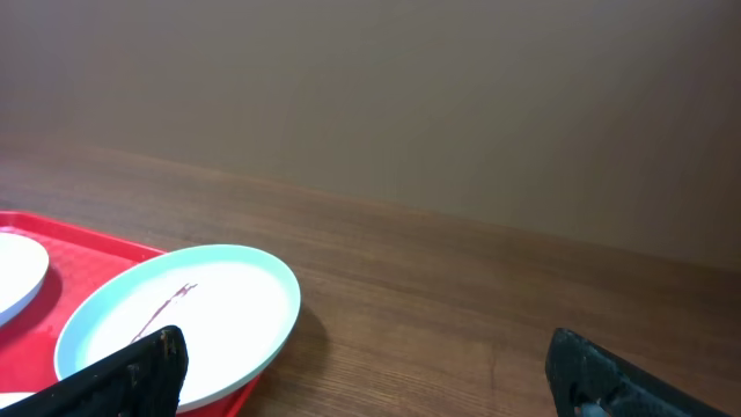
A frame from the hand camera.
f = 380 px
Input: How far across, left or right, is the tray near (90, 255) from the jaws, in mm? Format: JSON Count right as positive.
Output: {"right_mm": -303}
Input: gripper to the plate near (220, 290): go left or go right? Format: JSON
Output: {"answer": "left"}
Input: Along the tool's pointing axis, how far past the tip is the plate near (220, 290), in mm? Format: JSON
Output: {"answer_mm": 225}
